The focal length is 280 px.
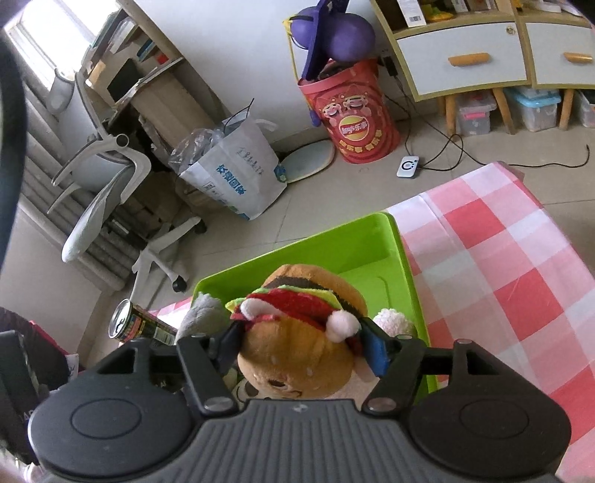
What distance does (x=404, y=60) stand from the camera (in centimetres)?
56.2

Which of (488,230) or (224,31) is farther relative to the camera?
(224,31)

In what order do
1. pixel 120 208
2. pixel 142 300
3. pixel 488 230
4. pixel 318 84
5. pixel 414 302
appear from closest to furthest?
pixel 414 302
pixel 488 230
pixel 318 84
pixel 142 300
pixel 120 208

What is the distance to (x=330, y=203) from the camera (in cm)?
90.8

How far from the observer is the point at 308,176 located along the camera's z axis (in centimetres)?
106.1

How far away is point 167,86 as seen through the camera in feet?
3.159

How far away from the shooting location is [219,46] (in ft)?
2.782

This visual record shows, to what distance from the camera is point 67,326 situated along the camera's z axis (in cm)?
120.9

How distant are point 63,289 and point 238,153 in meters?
1.366

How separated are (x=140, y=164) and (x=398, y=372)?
1156 mm

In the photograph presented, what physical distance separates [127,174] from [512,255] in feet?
3.837

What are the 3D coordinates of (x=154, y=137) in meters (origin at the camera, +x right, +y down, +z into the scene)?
(-0.594, -0.494, 0.947)

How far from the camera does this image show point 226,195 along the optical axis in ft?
3.347

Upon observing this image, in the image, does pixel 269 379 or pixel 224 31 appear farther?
pixel 224 31

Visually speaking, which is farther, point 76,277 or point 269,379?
point 76,277

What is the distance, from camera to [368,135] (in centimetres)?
83.5

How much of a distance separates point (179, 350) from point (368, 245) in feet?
0.751

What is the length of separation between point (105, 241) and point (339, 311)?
1.639 meters

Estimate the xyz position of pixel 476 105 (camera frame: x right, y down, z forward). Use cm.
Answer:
(54.5, -47.3, 63.0)

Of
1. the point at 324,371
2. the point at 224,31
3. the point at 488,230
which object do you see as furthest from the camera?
the point at 224,31

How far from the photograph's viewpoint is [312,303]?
0.114 meters

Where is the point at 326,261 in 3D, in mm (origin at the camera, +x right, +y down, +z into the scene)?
(29, 3, 297)

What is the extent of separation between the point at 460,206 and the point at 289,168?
0.946 meters
